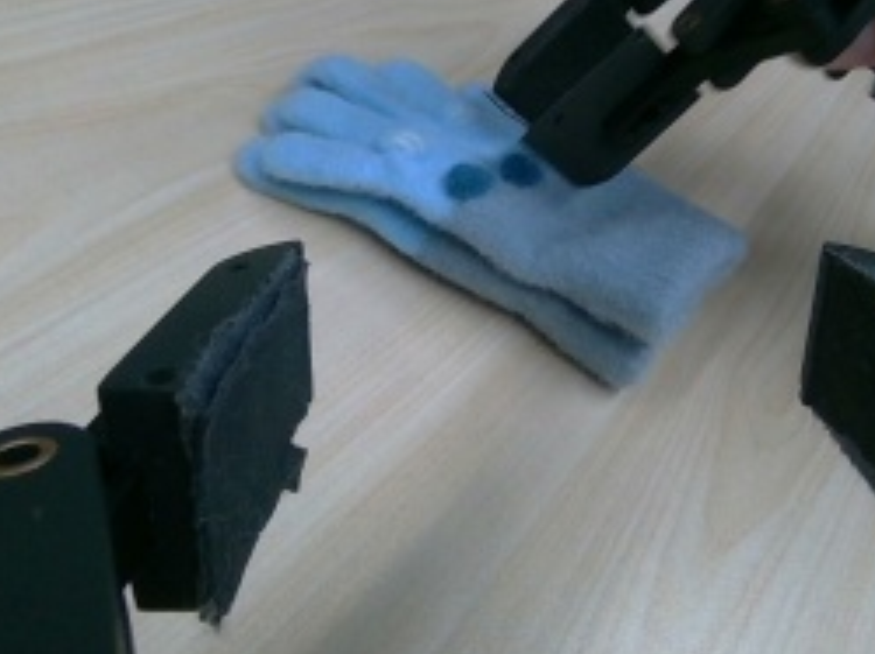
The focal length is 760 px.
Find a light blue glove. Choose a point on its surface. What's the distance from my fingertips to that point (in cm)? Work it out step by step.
Where the fingertips would meet: at (558, 295), depth ≈ 11.4 cm
Light blue glove: at (386, 148), depth ≈ 20.7 cm
Ahead = object depth - fingertip depth = 20.7 - 11.4 = 9.3 cm
Right of the fingertips ≈ -3.9 cm
Down from the fingertips ≈ -3.4 cm
Distance = √(ahead² + right² + down²) = √(9.3² + (-3.9)² + (-3.4)²) = 10.6 cm
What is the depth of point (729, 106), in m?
0.34
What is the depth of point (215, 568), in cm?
7.1
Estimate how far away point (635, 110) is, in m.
0.18
